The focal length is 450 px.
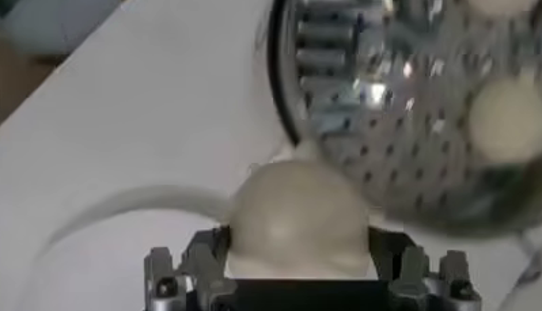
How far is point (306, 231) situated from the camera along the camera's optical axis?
216 millimetres

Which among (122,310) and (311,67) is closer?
(311,67)

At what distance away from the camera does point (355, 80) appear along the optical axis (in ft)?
1.272

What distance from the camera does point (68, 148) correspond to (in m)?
0.484

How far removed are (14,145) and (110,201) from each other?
0.374ft

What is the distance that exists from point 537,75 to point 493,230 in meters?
0.182

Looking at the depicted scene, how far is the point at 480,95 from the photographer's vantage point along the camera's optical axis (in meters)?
0.405

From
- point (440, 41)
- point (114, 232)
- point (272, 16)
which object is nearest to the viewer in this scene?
point (272, 16)

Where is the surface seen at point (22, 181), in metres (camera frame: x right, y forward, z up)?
(-0.261, 0.475, -0.027)

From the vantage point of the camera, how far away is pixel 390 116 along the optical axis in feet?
1.301

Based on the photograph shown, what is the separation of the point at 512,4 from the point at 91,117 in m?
0.430

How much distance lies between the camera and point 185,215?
484 millimetres

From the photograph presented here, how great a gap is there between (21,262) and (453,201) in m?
0.437

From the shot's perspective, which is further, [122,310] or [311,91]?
[122,310]

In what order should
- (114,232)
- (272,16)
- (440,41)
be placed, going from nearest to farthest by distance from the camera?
(272,16) → (440,41) → (114,232)

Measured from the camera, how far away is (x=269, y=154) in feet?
1.735

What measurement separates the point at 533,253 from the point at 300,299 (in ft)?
1.830

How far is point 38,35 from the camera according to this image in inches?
37.80

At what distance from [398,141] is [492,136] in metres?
0.081

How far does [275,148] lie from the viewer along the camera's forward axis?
20.88 inches

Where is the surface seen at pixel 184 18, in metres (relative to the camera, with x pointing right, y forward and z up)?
(-0.099, 0.507, 0.156)

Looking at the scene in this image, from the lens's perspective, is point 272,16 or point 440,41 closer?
point 272,16

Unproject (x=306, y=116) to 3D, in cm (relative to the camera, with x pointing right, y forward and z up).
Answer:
(2.9, 36.6, 3.2)
